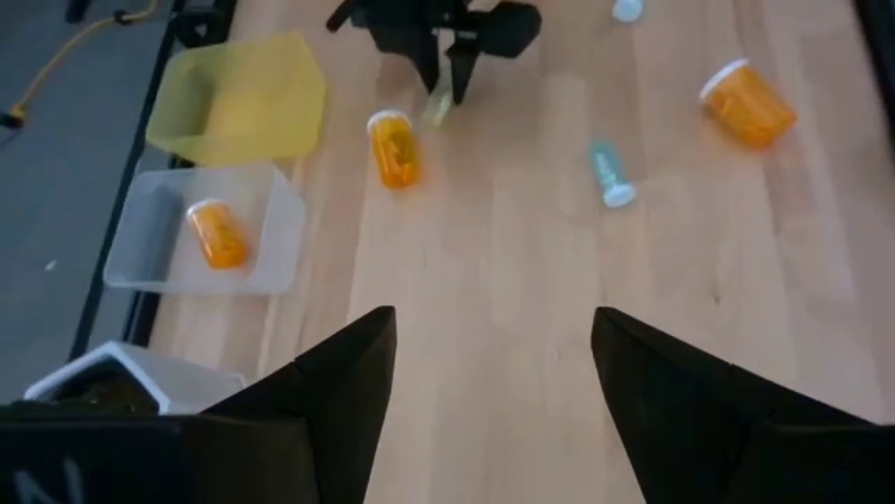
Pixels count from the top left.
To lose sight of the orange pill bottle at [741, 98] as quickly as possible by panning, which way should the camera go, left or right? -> left
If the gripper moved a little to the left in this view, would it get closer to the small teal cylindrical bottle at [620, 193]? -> no
